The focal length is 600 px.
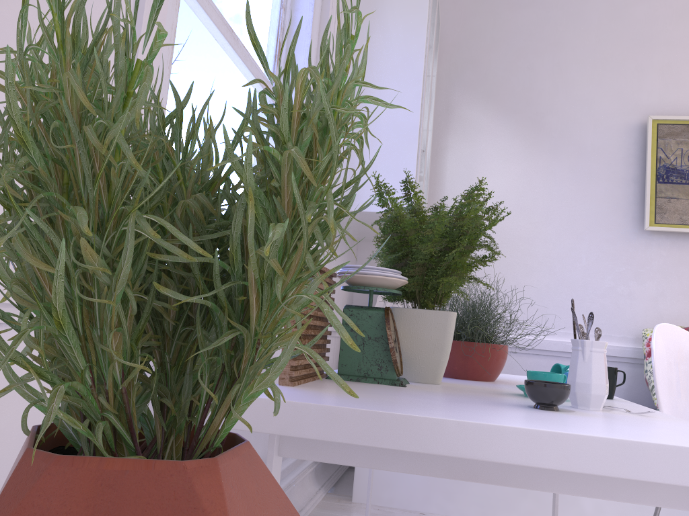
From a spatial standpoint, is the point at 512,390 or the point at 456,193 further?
the point at 456,193

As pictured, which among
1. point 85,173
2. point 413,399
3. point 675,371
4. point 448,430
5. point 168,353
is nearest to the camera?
point 85,173

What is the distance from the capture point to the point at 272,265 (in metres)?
0.24

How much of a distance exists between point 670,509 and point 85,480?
8.85 feet

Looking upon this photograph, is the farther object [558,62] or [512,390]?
[558,62]

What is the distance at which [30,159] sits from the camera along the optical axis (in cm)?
20

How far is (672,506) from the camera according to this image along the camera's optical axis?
84 cm

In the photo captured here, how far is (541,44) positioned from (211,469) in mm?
3680

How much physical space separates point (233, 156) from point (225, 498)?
129 mm

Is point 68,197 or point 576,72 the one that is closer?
point 68,197

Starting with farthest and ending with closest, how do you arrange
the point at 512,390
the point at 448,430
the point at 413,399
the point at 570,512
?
the point at 570,512 → the point at 512,390 → the point at 413,399 → the point at 448,430

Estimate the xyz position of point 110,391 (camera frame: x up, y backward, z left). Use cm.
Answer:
(-5, -23, 9)

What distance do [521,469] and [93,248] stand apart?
31.9 inches

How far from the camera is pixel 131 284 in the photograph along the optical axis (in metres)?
0.23

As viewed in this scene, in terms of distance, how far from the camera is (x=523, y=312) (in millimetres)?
3263

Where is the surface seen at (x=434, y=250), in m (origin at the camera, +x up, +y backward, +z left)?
(0.02, -1.30, -0.20)

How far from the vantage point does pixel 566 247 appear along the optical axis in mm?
3268

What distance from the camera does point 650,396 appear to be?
3.09m

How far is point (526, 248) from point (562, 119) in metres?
0.77

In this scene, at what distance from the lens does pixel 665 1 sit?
3.35 m

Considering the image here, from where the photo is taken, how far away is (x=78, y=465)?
214 millimetres

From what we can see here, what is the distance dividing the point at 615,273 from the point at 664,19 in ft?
4.83

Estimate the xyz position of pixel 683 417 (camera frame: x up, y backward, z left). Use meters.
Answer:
(-0.51, -1.90, -1.08)
